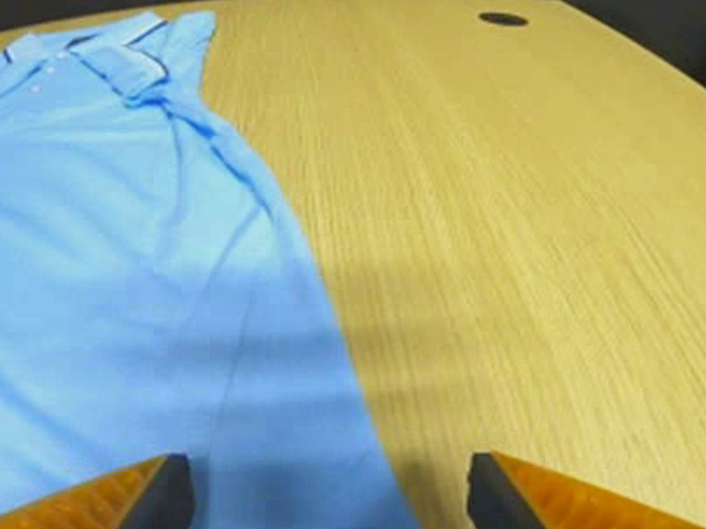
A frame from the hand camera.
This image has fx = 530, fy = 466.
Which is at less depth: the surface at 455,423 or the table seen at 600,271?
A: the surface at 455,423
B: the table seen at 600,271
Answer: A: the surface at 455,423
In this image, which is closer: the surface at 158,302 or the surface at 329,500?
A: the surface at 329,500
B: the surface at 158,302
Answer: A: the surface at 329,500
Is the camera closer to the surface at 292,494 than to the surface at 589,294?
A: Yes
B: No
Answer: A: Yes
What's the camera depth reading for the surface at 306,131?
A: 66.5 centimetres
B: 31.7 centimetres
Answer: B: 31.7 centimetres
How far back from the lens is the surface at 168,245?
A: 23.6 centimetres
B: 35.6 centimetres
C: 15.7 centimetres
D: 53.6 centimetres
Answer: A: 23.6 centimetres
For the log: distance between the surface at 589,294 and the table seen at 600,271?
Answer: 1.9 centimetres
